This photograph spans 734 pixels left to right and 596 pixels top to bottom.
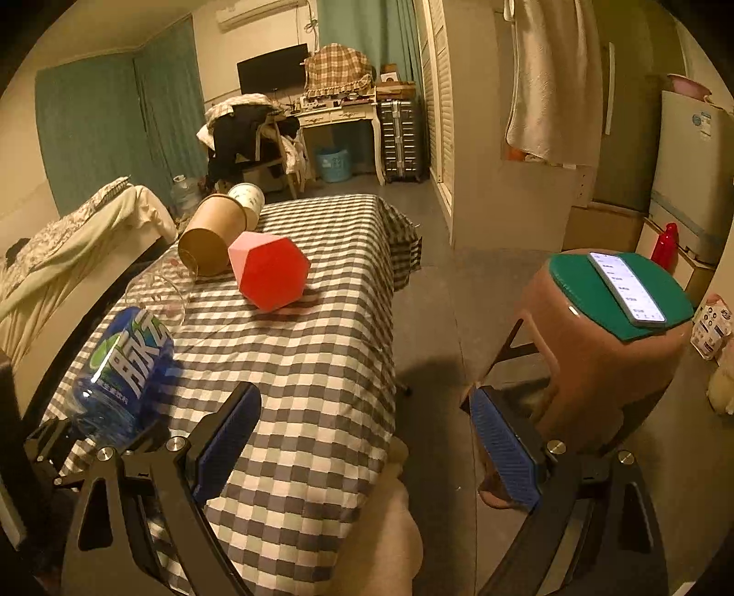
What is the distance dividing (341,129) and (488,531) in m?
2.83

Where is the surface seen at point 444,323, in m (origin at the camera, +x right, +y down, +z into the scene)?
(0.270, 0.056, 0.951)

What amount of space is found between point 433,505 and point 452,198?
116.2cm

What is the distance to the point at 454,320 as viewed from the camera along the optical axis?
95.4cm

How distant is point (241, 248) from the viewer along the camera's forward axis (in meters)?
0.24

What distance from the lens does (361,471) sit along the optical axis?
0.507 feet

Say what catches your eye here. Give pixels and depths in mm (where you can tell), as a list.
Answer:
- brown stool [597,358]: 246 mm
- bed [69,257]
- pink hexagonal cup [267,270]: 231 mm
- brown paper cup [211,238]: 300 mm
- phone [625,286]
- white cup [248,196]: 414 mm

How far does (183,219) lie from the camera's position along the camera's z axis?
6.867 feet

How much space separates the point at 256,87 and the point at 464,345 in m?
2.92

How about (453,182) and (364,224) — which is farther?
(453,182)

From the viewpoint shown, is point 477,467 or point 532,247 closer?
point 477,467

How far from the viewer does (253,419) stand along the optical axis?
0.10 meters

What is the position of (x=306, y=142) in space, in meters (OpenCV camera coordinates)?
(-0.584, -1.601, 2.355)

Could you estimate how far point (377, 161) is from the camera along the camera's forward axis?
2.10 metres

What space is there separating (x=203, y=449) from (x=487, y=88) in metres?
1.28

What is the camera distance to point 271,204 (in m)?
0.52

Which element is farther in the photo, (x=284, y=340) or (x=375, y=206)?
(x=375, y=206)

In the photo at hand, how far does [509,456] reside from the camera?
71mm
